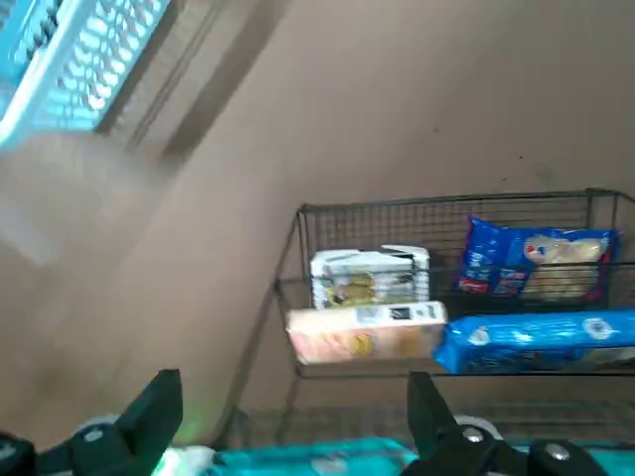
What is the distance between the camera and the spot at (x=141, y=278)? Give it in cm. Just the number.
62.0
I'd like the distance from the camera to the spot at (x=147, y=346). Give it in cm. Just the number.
64.5
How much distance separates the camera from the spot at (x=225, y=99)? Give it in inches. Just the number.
21.6
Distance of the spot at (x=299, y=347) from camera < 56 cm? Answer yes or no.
yes
